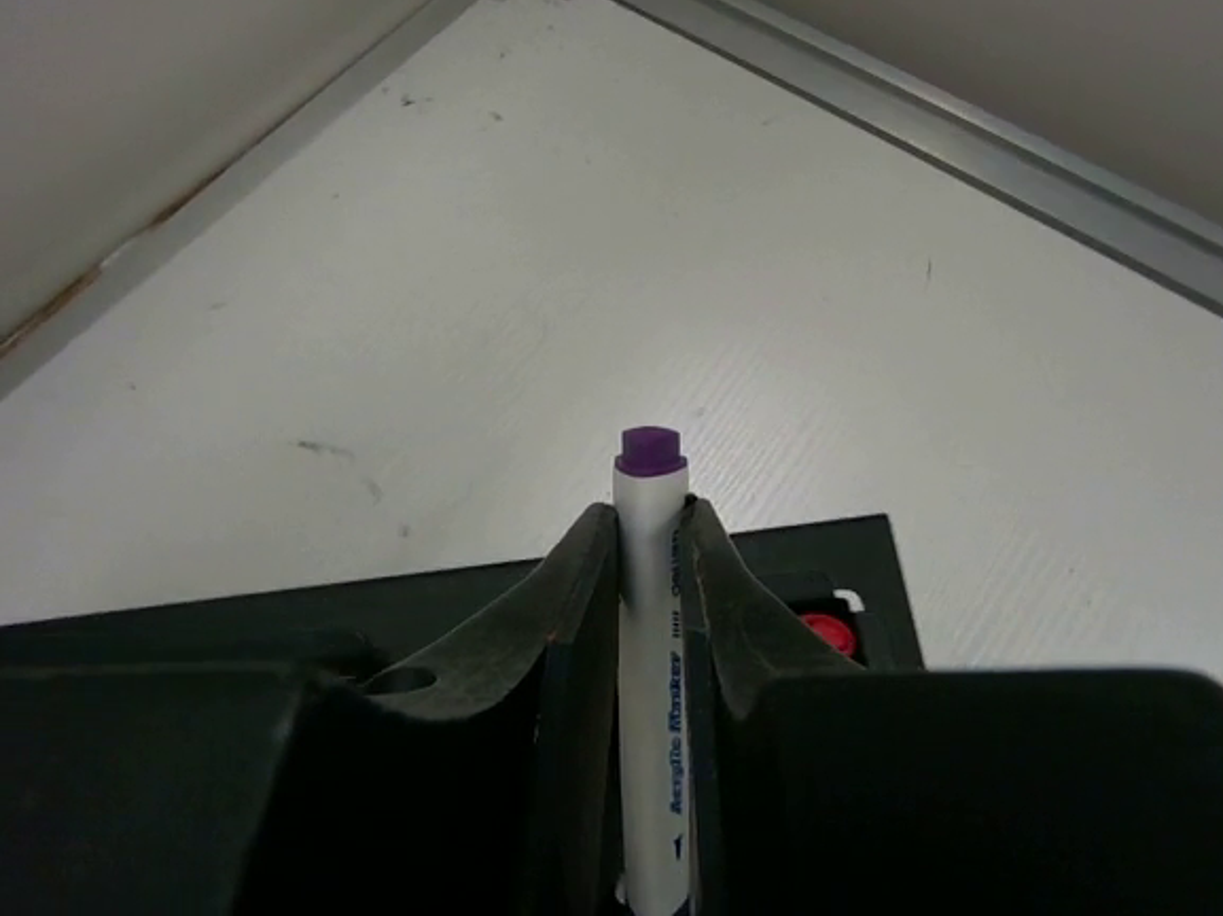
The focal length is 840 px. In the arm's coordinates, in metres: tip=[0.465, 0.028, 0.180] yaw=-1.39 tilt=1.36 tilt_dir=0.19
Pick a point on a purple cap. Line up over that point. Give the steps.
Purple cap: at (647, 467)
Where the gripper would land: (653, 521)
Gap right in the picture ≈ 0.001 m
Gap up in the picture ≈ 0.004 m
Picture right, in the arm's axes = (cos(yaw), sin(yaw)) = (cos(-1.39), sin(-1.39)) = (0.180, -0.984)
Picture up, in the arm's axes = (-sin(yaw), cos(yaw)) = (0.984, 0.180)
Move = gap right * picture right + gap up * picture up = 0.001 * (0.180, -0.984) + 0.004 * (0.984, 0.180) = (0.004, 0.000) m
Target = tip + move = (0.465, 0.028) + (0.004, 0.000) = (0.469, 0.028) m
Length of the move = sqrt(0.004^2 + 0.000^2) = 0.004 m
Lined up to begin with (within 0.02 m)? 0.004 < 0.02, so yes
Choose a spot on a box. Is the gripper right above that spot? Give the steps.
Box: at (795, 552)
Where the gripper would land: (653, 521)
Gap right in the picture ≈ 0.027 m
Gap up in the picture ≈ 0.005 m, ignoring height (the point only appears below the landing spot because of the viewpoint)
Picture right, in the arm's axes = (cos(yaw), sin(yaw)) = (cos(-1.39), sin(-1.39)) = (0.180, -0.984)
Picture up, in the arm's axes = (-sin(yaw), cos(yaw)) = (0.984, 0.180)
Move = gap right * picture right + gap up * picture up = 0.027 * (0.180, -0.984) + 0.005 * (0.984, 0.180) = (0.010, -0.026) m
Target = tip + move = (0.465, 0.028) + (0.010, -0.026) = (0.475, 0.002) m
Length of the move = sqrt(0.010^2 + (-0.026)^2) = 0.028 m
Lined up (within 0.02 m)? 0.028 >= 0.02, so no
